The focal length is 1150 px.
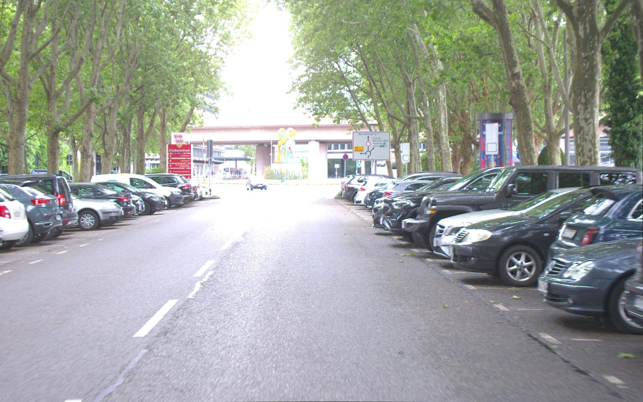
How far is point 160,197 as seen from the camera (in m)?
46.7

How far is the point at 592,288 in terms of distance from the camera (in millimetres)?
11427

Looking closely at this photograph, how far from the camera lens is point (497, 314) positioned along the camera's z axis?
43.5 feet

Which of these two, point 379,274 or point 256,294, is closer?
point 256,294

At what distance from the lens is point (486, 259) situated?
53.7 feet

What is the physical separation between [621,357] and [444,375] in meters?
1.93

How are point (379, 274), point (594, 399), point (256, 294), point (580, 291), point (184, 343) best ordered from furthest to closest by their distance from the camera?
point (379, 274) → point (256, 294) → point (580, 291) → point (184, 343) → point (594, 399)

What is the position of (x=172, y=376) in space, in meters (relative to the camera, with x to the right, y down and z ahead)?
(-1.14, 1.39, 8.92)

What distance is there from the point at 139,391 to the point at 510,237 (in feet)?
29.3

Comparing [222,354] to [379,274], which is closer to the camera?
[222,354]

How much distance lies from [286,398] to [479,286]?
8.85m

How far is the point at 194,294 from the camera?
14908mm

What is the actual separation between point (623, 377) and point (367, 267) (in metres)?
10.5

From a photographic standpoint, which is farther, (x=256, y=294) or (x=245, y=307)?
(x=256, y=294)

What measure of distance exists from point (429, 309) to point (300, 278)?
3972 millimetres

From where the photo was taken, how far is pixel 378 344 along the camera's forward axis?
10.9 m

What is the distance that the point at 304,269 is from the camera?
19043 millimetres

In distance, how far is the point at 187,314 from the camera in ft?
42.5

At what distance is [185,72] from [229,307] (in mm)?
58532

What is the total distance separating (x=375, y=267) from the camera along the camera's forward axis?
770 inches

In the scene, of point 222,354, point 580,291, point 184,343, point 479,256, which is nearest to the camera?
point 222,354

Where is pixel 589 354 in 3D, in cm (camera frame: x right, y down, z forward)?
(242, 140, 1028)

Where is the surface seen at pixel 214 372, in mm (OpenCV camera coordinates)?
(-831, 1384, 9129)
